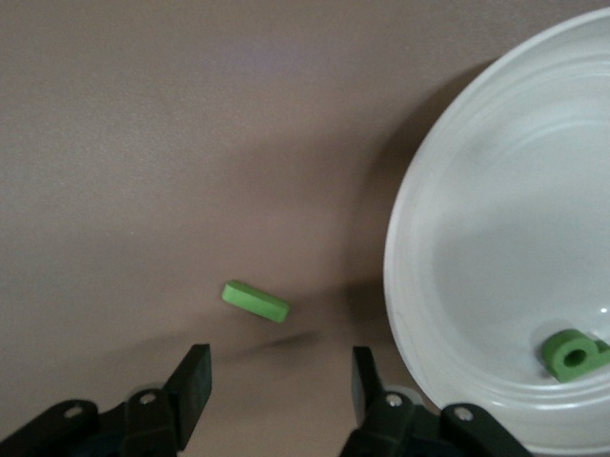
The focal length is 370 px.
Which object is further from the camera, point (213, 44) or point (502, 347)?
point (502, 347)

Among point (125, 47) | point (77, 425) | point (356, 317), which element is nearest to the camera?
point (77, 425)

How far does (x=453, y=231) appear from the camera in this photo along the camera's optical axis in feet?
0.567

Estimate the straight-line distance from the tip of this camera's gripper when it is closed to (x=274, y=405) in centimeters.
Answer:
4.7

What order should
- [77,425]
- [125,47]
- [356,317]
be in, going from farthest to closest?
[356,317] → [125,47] → [77,425]

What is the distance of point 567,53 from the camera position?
0.480ft

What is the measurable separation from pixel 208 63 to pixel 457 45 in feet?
0.357

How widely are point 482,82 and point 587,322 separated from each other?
0.138 m

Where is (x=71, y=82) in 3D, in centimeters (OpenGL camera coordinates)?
(-10.3, 6.4, -15.9)

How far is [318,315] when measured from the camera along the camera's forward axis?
7.29 inches

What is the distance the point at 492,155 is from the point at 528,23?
0.190 feet

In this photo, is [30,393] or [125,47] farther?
[30,393]

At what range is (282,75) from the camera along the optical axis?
6.32 inches

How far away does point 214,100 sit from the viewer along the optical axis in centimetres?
16.2

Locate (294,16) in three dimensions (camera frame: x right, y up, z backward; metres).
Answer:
(-0.006, 0.091, -0.156)

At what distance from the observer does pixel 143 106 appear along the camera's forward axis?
6.37 inches

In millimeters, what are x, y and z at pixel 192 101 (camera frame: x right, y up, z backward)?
(-51, 57, -162)

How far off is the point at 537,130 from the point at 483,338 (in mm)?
103

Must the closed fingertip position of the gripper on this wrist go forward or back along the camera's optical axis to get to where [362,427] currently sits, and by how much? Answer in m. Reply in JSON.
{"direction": "back", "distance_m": 0.070}

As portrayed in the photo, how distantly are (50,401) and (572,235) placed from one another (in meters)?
0.277

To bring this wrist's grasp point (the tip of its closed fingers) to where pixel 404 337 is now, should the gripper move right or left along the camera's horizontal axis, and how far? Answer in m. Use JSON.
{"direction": "right", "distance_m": 0.054}

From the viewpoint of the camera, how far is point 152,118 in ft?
0.534

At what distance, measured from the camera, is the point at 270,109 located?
163 millimetres

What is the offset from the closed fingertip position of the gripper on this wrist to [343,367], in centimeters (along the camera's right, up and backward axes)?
(3.0, -1.2, -2.8)

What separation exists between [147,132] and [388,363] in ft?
0.534

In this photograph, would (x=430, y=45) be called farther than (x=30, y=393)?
No

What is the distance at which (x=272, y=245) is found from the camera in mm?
177
